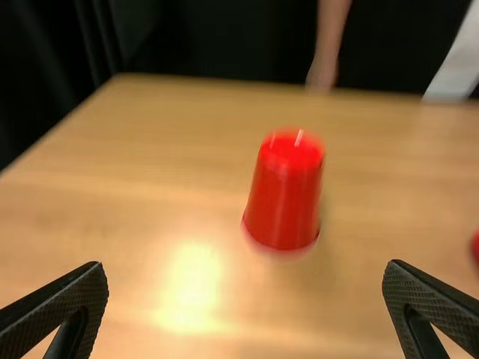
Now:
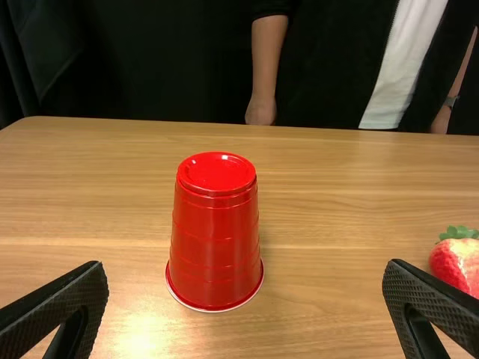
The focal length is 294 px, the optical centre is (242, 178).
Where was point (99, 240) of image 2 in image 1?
[188, 191]
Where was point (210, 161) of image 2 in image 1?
[286, 139]
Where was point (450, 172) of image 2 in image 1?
out of view
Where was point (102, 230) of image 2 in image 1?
[190, 183]
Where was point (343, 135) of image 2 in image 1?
[411, 103]
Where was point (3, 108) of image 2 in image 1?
[97, 66]
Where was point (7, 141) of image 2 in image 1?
[107, 99]
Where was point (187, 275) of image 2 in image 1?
[261, 227]
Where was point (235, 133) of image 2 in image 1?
[300, 97]
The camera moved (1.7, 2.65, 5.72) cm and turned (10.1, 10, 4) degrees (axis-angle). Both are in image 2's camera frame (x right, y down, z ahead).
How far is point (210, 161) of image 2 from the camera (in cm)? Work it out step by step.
Match in image 1: (286, 139)
Lens distortion: small
Without the rotation = (286, 139) rotated by (-10.1, -10, -4) degrees = (233, 190)
Shift in y = 190 - 161 = 29 px
Pixels from centre = 190 - 178 = 12 px
Depth = (focal length * move down - pixels from centre * move ahead) / shift = (294 * 2.65 - 12 * 5.72) / 29 = (779.1 - 68.64) / 29 = 710.46 / 29 = 24.5 cm
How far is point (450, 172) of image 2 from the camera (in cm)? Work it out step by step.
Match in image 1: out of view, so can't triangulate
Depth ~ 49.3 cm
